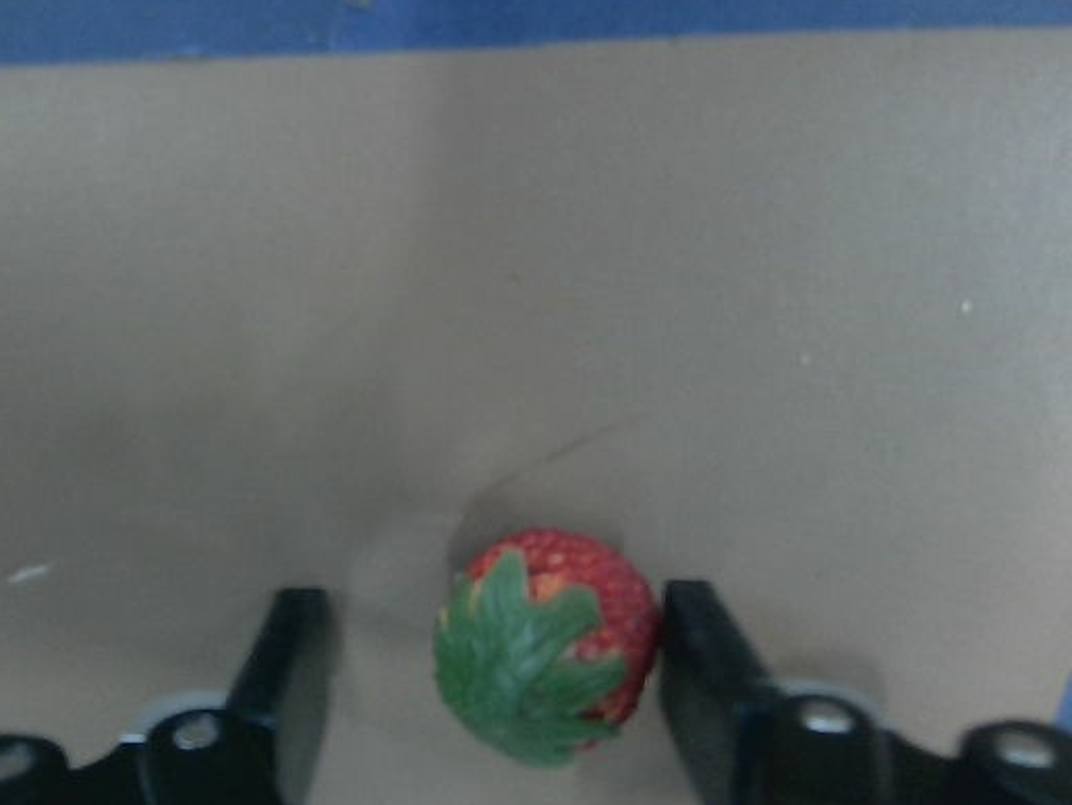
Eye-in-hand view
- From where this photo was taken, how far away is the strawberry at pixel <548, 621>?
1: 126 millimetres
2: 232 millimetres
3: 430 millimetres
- 1
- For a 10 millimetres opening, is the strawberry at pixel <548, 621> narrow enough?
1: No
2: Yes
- 1
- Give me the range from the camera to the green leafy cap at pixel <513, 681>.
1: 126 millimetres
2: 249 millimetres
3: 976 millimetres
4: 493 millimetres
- 1
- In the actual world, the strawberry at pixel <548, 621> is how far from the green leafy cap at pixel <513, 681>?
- 9 millimetres
